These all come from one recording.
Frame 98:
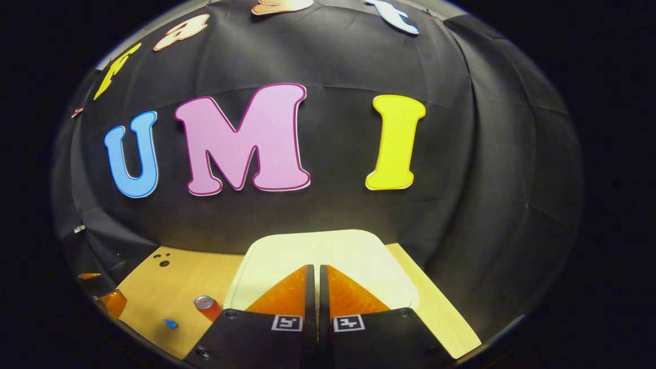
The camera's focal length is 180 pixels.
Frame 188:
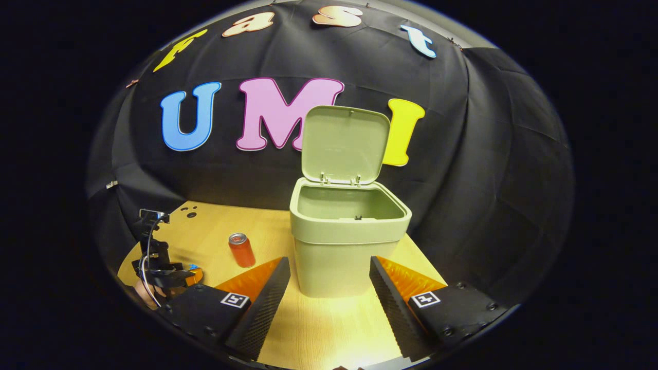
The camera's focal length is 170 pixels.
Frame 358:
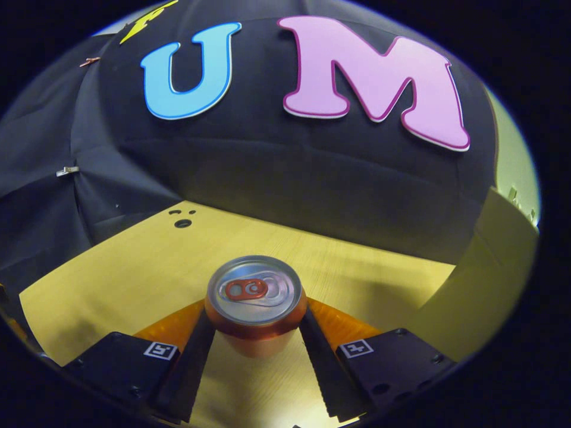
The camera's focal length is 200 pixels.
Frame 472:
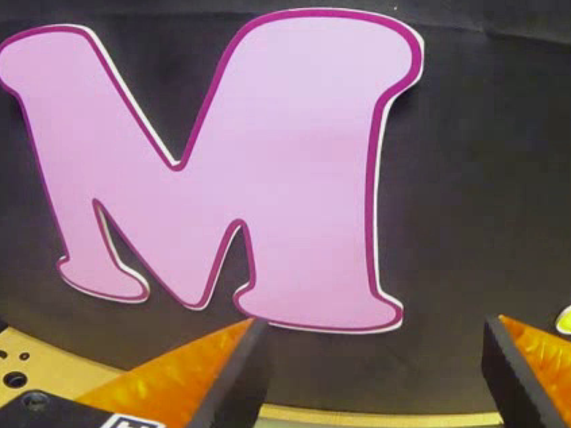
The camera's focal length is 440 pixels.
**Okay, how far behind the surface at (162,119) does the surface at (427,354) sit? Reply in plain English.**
Along the viewing axis, the surface at (427,354) lies beyond the surface at (162,119) by 99 millimetres.

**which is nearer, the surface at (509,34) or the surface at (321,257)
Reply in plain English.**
Of the surface at (509,34) and the surface at (321,257), the camera is closer to the surface at (509,34).

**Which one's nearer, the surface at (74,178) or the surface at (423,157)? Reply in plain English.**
The nearer to the camera, of the surface at (74,178) and the surface at (423,157), is the surface at (423,157).

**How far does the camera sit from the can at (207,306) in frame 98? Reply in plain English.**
The distance between the lens and the can at (207,306) in frame 98 is 238 millimetres.

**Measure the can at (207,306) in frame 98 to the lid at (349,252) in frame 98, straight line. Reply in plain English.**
From the can at (207,306) in frame 98 to the lid at (349,252) in frame 98 it is 356 millimetres.

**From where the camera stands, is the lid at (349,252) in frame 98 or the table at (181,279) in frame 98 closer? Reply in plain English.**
Of the two, the lid at (349,252) in frame 98 and the table at (181,279) in frame 98, the one nearest the camera is the lid.

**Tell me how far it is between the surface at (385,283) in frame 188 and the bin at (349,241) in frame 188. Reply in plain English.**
The direct distance between the surface at (385,283) in frame 188 and the bin at (349,241) in frame 188 works out to 142 millimetres.

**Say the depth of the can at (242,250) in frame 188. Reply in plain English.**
Seen from the camera, the can at (242,250) in frame 188 lies at a depth of 376 millimetres.

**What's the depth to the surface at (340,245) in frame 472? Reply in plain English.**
From the lens, the surface at (340,245) in frame 472 is about 321 millimetres away.

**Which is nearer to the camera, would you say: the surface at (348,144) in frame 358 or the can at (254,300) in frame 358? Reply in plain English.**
Measured from the camera, the closer of the surface at (348,144) in frame 358 and the can at (254,300) in frame 358 is the can at (254,300) in frame 358.

